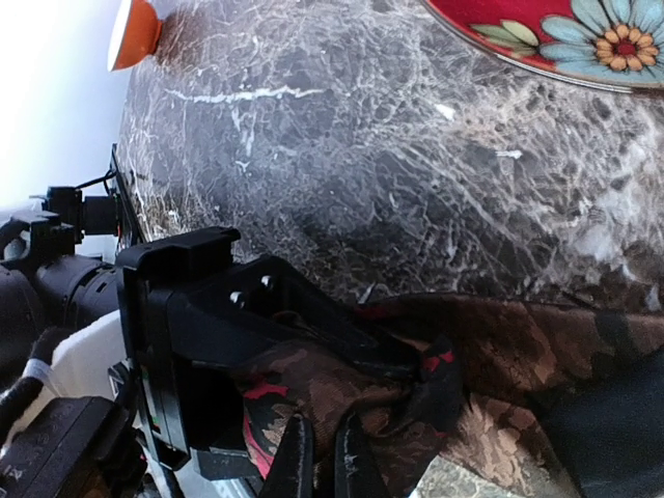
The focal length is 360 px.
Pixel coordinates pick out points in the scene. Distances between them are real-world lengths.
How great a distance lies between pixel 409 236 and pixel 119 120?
687 millimetres

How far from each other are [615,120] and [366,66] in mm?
104

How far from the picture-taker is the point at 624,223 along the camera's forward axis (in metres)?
0.075

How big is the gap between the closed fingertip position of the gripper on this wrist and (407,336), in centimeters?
4.6

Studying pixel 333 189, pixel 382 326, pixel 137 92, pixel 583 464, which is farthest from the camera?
pixel 137 92

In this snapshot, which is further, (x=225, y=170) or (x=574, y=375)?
(x=225, y=170)

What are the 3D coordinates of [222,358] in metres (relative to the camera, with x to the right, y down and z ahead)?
(-0.029, 0.032, 0.098)

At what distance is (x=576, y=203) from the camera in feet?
0.283

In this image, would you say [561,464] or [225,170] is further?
[225,170]

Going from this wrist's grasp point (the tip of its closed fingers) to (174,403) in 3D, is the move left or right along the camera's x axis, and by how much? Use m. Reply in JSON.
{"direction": "left", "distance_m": 0.052}

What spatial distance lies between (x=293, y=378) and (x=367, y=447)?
0.027 meters

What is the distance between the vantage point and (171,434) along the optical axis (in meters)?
0.114

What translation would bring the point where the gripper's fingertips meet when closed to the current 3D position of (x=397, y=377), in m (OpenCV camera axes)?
(0.022, -0.013, 0.008)

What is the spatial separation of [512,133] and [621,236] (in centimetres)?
4.7

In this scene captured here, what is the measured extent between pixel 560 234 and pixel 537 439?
6.7cm

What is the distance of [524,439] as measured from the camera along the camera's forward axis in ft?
0.311

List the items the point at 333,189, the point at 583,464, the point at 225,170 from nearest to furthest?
the point at 583,464
the point at 333,189
the point at 225,170

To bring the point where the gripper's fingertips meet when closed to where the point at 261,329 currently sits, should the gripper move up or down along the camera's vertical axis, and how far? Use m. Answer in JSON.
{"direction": "up", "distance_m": 0.029}

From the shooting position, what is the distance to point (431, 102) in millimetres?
121

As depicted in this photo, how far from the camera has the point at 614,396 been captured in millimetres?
72

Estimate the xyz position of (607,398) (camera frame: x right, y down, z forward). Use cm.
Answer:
(8.3, 4.3, 7.4)

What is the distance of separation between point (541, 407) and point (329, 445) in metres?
0.069

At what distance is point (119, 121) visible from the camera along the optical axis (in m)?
0.600

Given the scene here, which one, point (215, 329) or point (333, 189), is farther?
point (333, 189)

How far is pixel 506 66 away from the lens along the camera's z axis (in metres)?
0.097

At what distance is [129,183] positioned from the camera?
0.482 m

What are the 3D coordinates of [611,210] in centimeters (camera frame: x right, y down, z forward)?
(8.3, -1.1, 7.8)
